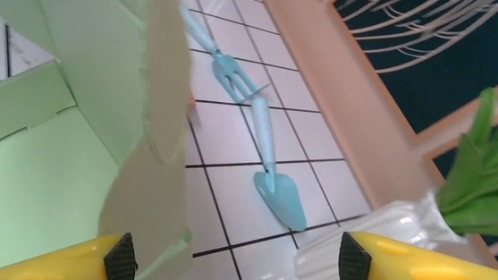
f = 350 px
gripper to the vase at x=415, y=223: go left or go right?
right
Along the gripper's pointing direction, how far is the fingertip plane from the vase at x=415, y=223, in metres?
0.174
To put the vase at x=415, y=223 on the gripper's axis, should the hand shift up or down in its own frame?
down
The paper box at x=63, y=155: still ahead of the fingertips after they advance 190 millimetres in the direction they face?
no
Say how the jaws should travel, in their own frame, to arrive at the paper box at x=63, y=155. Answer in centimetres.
11.1 to the left, 4.9 down, 12.9 forward
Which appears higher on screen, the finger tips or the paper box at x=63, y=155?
the paper box at x=63, y=155
